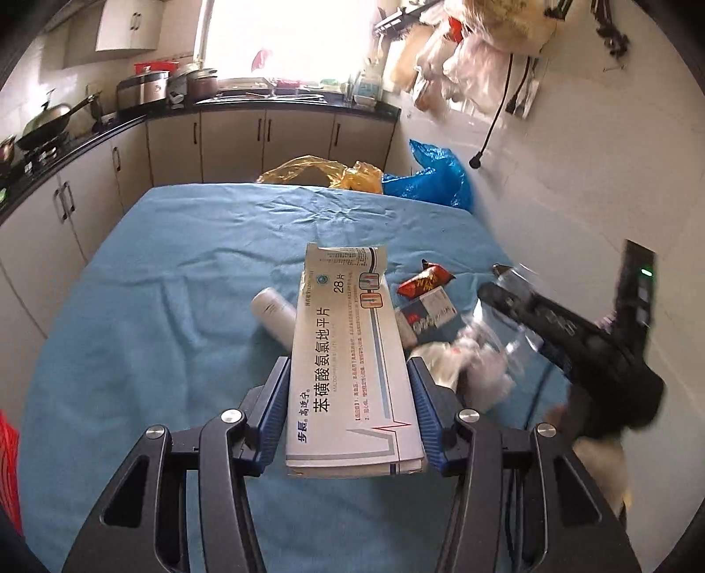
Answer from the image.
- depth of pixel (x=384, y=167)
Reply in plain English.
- Pixel (x=384, y=167) sits 146.3 cm from the camera.
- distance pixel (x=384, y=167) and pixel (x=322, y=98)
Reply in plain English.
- Measured in 3D, the distance from pixel (x=384, y=167) to pixel (x=322, y=98) is 59.7 cm.
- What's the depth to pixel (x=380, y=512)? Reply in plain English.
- Pixel (x=380, y=512) has a depth from the camera of 15.0 cm.
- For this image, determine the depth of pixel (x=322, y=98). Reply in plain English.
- The range from the camera to pixel (x=322, y=98) is 133.7 cm.
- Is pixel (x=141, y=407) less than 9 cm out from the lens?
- No
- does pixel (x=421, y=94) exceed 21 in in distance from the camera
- Yes
